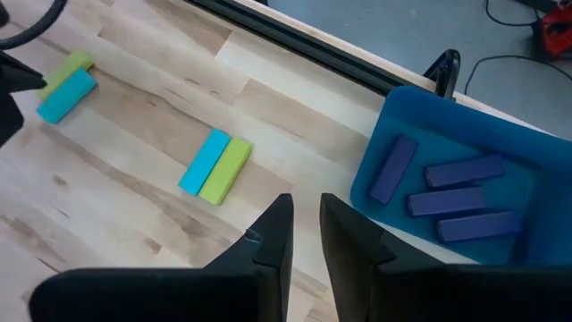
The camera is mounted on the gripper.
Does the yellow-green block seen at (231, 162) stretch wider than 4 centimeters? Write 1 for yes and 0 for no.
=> 0
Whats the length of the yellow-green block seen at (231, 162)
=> 7.5 centimeters
